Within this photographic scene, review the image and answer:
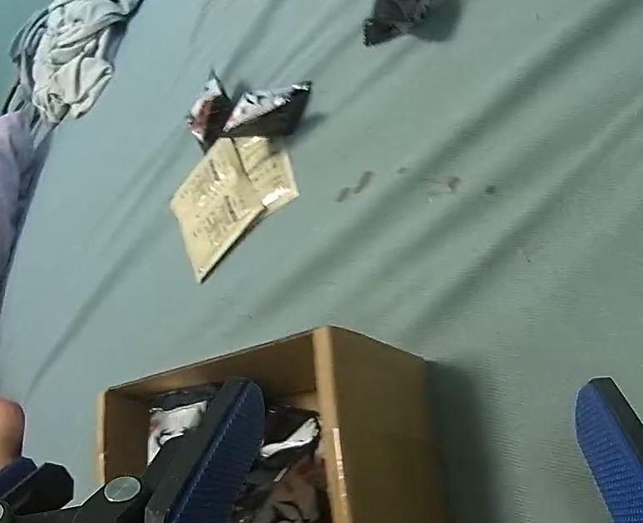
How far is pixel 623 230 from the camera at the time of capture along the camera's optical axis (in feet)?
0.624

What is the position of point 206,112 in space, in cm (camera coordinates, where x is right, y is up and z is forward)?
(-9.7, 11.9, 40.8)

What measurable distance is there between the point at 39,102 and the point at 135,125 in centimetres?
45.9

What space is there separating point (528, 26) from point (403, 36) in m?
0.088

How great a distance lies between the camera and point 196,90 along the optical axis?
0.499 metres

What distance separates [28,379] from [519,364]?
639 millimetres

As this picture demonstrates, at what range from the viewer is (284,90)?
35.7 centimetres

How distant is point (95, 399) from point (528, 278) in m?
0.408

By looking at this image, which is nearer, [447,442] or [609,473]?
[609,473]

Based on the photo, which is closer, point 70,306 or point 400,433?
point 400,433

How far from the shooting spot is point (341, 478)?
16.5 centimetres

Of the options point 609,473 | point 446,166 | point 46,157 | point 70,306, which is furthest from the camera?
point 46,157

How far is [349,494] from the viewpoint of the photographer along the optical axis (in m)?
0.164

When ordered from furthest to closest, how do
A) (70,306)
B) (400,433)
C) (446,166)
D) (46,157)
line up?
(46,157)
(70,306)
(446,166)
(400,433)

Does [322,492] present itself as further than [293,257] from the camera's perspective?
No

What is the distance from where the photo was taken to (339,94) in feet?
1.088

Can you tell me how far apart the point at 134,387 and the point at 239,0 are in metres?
0.423

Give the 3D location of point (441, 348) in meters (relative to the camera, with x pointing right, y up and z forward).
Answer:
(0.055, -0.040, 0.234)

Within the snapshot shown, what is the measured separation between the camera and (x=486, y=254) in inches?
9.09

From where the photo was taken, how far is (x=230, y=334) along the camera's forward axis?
0.326 meters

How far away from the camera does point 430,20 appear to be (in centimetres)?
30.2

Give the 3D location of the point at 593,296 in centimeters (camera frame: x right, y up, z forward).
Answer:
(11.0, -1.5, 19.2)

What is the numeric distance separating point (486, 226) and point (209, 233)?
0.209 meters
